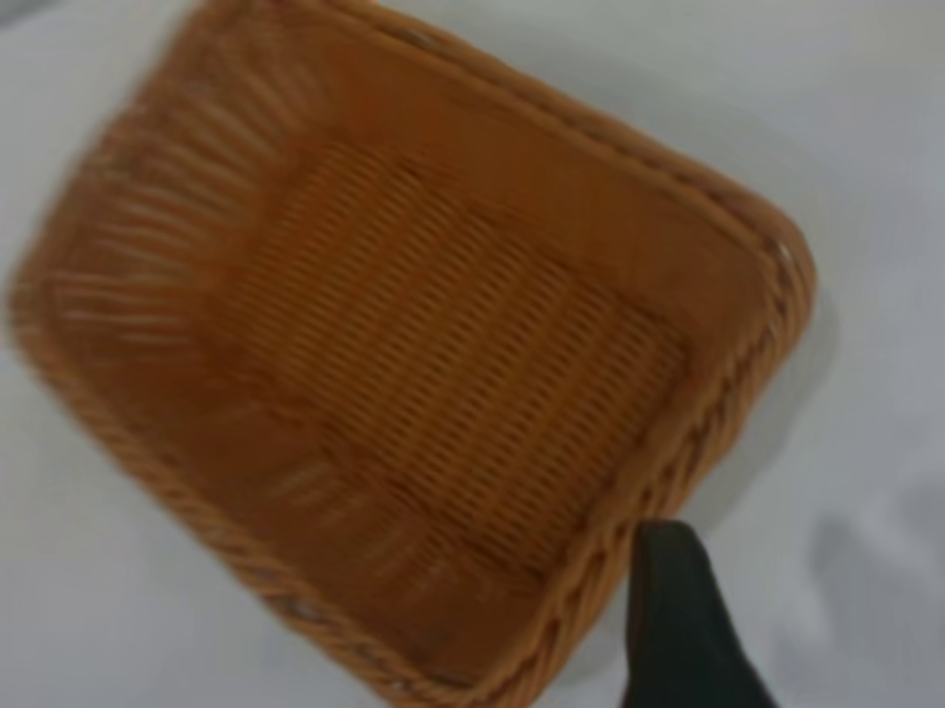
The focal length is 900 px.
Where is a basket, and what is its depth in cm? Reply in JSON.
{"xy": [415, 328], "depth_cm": 40.2}
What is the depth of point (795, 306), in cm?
26.2
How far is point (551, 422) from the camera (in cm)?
37.2
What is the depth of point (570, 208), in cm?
34.8
